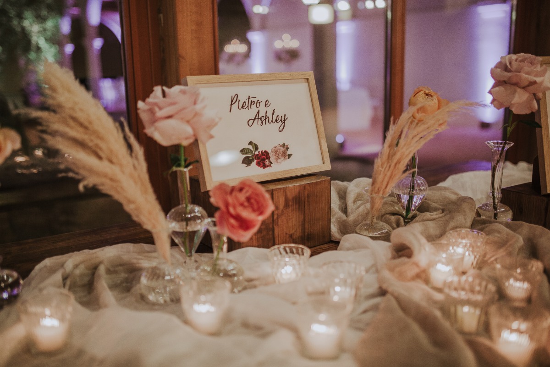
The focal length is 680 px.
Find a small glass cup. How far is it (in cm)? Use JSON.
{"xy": [47, 319], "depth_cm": 69.7}
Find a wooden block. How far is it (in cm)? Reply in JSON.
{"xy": [288, 213], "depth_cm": 96.5}
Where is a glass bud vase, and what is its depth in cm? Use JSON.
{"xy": [187, 222], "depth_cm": 81.6}
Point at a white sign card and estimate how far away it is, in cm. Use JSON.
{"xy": [261, 128], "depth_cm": 97.1}
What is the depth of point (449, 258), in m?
0.806
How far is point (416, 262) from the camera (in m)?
0.820
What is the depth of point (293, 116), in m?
1.001
